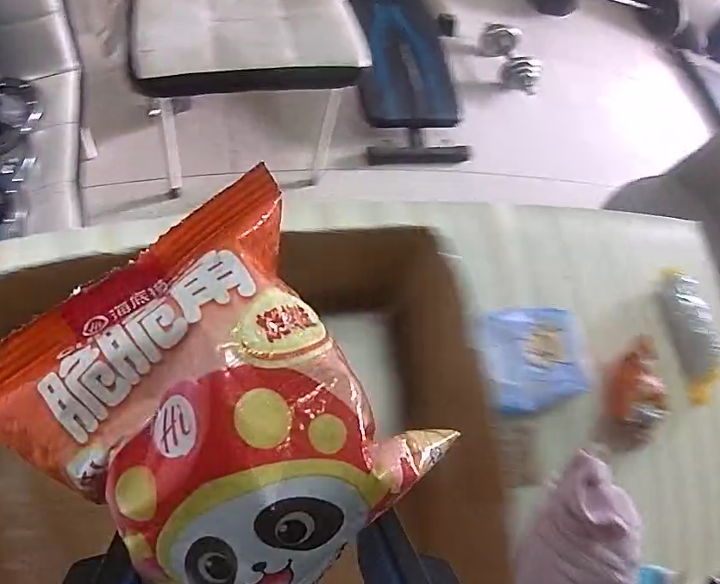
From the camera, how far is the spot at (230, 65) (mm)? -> about 958 mm
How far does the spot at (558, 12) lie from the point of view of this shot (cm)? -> about 193.3 cm
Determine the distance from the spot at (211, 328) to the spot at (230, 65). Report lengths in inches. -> about 39.6 in
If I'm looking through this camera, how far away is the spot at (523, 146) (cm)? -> about 161.4 cm
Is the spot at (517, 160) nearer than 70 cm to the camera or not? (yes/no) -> no
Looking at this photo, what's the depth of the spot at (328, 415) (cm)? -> about 8.7 cm
